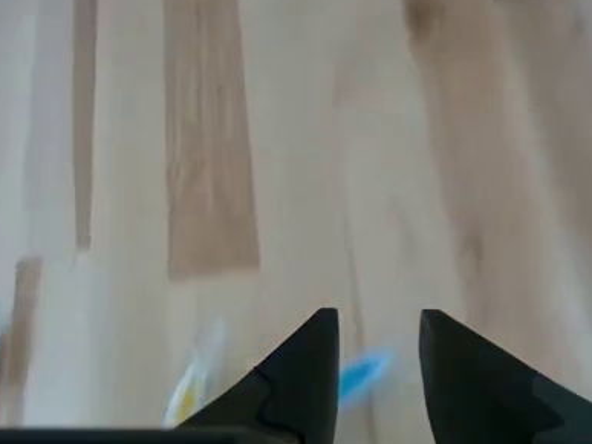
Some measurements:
<question>What distance separates pixel column 16, row 28 from the camera? No need to be exact.</question>
<answer>13in</answer>
<question>What's the spatial distance between pixel column 401, row 187 and pixel column 16, row 28? No need to be exact.</question>
<answer>11in</answer>
<question>distance camera pixel column 392, row 262
No need to be exact.</question>
<answer>8in</answer>
